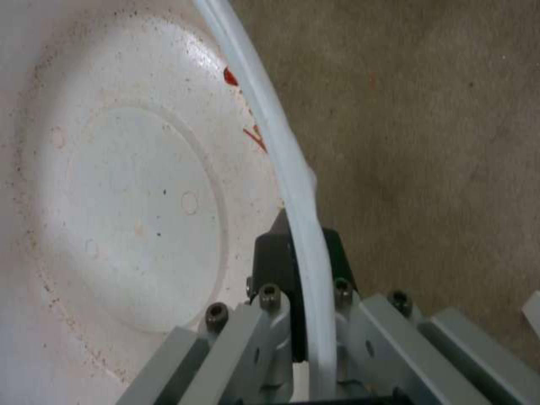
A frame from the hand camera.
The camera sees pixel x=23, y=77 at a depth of 16.7 cm.
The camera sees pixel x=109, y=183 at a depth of 18.4 cm.
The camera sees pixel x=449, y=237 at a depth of 65.3 cm.
